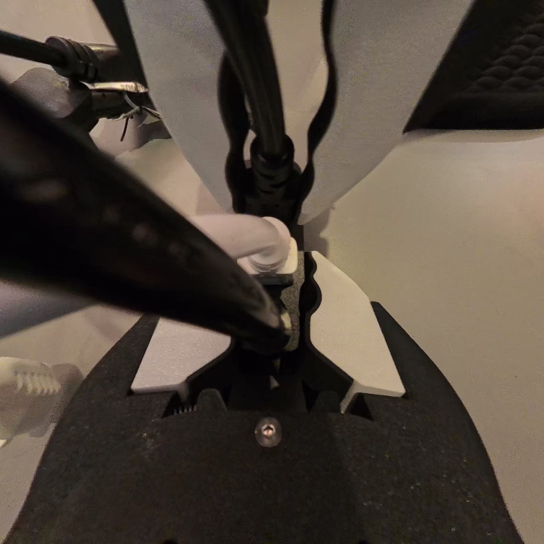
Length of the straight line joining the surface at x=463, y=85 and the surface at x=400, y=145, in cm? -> 5.5 centimeters.
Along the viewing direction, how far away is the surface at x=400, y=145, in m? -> 0.173 meters.
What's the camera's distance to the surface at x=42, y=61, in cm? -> 11.1 centimeters.
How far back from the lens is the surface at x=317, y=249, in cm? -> 15.2 centimeters.
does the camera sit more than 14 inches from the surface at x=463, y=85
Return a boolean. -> False
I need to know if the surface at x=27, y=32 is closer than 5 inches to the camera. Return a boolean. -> False
